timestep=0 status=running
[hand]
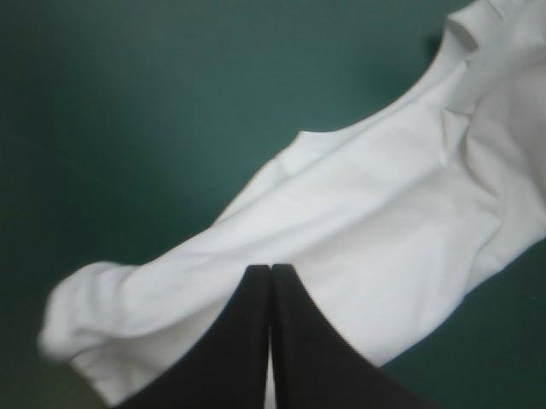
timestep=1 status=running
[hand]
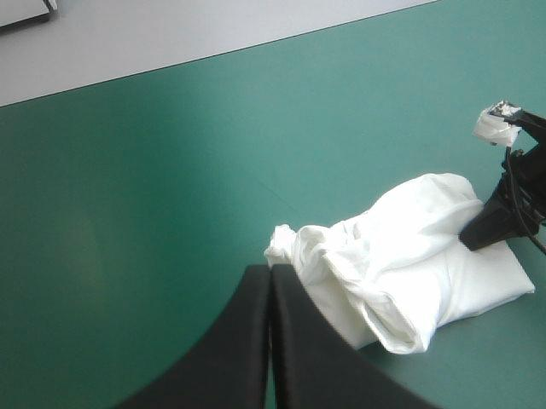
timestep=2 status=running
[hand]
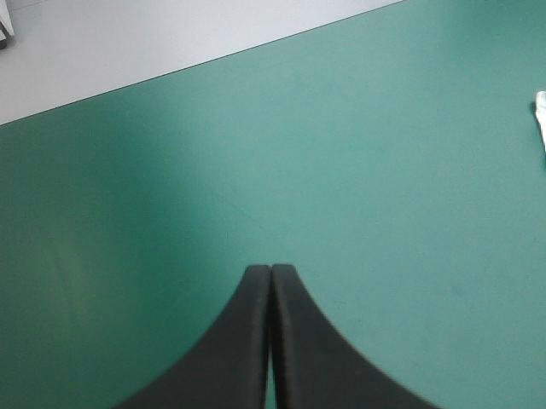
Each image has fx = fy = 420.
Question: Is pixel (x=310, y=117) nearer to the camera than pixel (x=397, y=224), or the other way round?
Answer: pixel (x=397, y=224)

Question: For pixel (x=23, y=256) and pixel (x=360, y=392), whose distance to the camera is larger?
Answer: pixel (x=23, y=256)

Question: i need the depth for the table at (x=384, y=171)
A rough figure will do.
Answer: 54 centimetres

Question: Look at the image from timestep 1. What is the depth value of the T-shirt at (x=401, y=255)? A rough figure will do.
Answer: 43 centimetres

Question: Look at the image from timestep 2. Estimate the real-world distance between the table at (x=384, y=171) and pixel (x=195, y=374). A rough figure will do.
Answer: 51 centimetres

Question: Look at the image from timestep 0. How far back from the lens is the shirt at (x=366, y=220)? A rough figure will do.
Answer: 27 centimetres

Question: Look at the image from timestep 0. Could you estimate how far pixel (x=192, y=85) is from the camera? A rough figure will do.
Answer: 28 centimetres

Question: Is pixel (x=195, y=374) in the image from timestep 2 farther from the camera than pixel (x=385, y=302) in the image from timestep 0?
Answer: no

